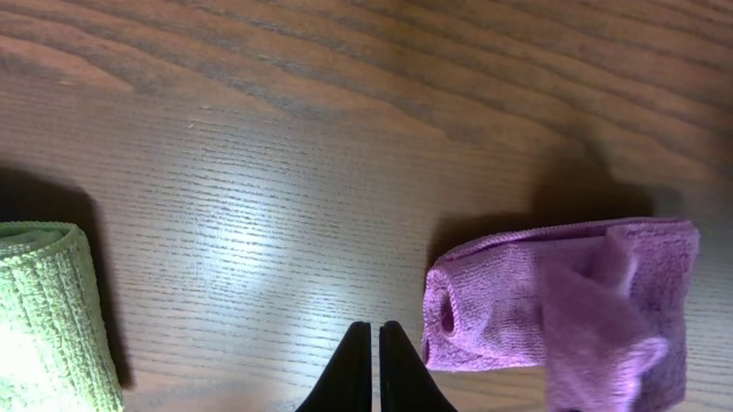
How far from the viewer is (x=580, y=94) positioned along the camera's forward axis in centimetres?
19.8

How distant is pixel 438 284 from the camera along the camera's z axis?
0.204 meters

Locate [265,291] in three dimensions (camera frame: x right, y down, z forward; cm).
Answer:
(-6.4, 5.1, 22.6)

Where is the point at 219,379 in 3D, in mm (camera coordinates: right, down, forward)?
(-101, 115, 246)

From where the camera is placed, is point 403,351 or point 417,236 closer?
point 403,351

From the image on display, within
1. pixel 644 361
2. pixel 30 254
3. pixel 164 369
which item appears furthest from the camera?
pixel 164 369

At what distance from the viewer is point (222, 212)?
0.207 m

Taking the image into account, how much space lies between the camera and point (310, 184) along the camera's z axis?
20.5 centimetres

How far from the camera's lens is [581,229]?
0.206 m

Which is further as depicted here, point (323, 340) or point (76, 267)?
point (323, 340)

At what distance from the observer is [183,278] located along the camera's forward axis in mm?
219

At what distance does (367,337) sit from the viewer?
3.42 inches

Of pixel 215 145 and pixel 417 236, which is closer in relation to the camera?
pixel 215 145

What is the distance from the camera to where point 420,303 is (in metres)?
0.237

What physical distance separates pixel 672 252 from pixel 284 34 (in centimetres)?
22.0

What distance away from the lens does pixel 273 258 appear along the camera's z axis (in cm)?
21.9

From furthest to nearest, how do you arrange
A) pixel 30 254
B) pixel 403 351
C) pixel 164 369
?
pixel 164 369
pixel 30 254
pixel 403 351

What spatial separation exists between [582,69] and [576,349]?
0.460ft

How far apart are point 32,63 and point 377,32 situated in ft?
0.543

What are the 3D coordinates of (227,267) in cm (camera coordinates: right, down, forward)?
(-8.4, 3.6, 21.9)

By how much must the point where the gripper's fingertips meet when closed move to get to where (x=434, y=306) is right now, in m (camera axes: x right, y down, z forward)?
(0.037, 0.022, 0.111)

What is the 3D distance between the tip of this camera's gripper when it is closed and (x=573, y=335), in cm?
10.9

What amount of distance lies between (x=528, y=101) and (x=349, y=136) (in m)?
0.097

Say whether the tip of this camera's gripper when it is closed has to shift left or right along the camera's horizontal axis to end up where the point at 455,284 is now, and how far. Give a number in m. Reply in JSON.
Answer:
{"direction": "right", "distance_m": 0.045}

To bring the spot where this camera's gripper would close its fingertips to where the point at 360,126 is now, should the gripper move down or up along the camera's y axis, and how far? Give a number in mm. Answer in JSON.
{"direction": "up", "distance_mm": 76}

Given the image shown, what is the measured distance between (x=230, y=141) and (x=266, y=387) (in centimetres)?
16.7

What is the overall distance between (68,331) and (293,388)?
0.445ft
